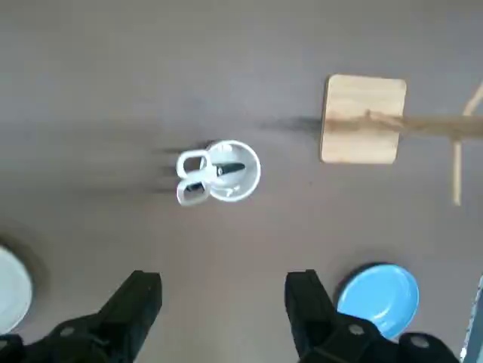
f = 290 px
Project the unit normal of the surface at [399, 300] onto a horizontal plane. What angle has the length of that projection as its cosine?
76 degrees.
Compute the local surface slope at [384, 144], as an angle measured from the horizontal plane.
1 degree.
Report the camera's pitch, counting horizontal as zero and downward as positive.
75 degrees.
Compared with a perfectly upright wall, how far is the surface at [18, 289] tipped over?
76 degrees.
